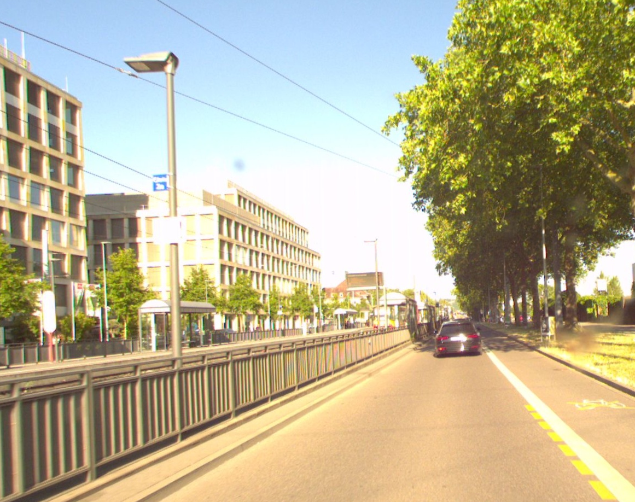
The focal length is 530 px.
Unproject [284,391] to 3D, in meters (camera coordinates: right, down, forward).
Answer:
(-0.54, 2.63, 10.27)

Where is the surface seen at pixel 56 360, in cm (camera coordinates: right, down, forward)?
(-1107, 499, 2680)

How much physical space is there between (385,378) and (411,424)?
6.48 metres

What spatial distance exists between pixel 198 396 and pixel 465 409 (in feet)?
13.8

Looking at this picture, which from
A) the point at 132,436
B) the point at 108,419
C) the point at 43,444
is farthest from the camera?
the point at 132,436

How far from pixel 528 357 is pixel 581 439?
1262 cm

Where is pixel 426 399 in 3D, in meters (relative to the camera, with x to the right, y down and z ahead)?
(2.06, 2.75, 9.63)

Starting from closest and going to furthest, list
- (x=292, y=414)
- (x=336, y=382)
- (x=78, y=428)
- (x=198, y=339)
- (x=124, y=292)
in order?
(x=78, y=428) → (x=292, y=414) → (x=336, y=382) → (x=198, y=339) → (x=124, y=292)

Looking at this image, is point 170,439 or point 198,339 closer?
point 170,439

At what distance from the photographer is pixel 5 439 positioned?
4.32m

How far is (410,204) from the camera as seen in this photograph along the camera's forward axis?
72.6 ft

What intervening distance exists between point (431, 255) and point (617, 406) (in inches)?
1994

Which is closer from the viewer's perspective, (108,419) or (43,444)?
(43,444)

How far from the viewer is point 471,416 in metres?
7.68

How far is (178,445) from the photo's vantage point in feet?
20.7

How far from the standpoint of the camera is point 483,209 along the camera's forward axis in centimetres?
2189

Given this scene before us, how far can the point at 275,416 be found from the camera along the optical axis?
8.27m

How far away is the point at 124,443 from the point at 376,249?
17.3 m

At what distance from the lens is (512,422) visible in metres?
7.01

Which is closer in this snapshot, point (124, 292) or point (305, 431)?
point (305, 431)

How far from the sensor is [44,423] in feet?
15.4

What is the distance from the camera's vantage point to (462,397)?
971cm

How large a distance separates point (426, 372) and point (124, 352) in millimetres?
21312
